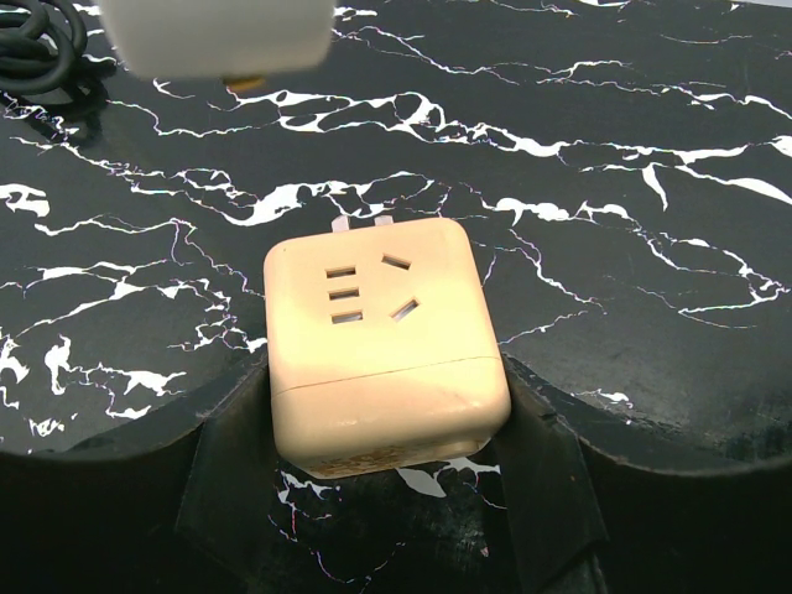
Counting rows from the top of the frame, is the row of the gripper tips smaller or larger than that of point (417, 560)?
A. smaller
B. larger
A.
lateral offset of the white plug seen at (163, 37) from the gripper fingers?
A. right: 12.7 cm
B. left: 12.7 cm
B.
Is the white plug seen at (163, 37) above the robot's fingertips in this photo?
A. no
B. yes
B.
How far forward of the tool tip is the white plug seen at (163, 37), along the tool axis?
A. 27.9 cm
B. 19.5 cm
B.
